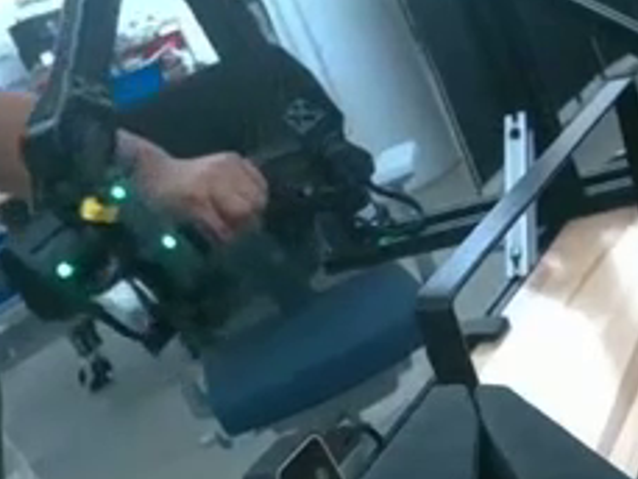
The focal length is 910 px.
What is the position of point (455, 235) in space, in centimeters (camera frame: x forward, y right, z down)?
(85.6, 13.2, -0.3)

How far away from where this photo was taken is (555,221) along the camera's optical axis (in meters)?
0.79

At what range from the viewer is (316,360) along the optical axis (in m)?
1.45

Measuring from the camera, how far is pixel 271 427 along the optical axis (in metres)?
1.58

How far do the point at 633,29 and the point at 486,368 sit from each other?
0.30 meters

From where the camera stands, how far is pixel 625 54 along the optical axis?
72.7 centimetres

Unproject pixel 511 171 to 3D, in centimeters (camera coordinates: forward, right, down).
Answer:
(75.3, 16.3, -5.7)

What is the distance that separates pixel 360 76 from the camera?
144.86 inches

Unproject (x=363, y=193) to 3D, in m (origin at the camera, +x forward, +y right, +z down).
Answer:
(0.933, 0.048, -0.047)

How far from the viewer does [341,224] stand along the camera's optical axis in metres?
0.93

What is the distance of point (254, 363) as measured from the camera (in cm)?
164.5

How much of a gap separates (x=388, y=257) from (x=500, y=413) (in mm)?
813

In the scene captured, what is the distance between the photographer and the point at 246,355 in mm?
1697

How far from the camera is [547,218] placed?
0.79 m
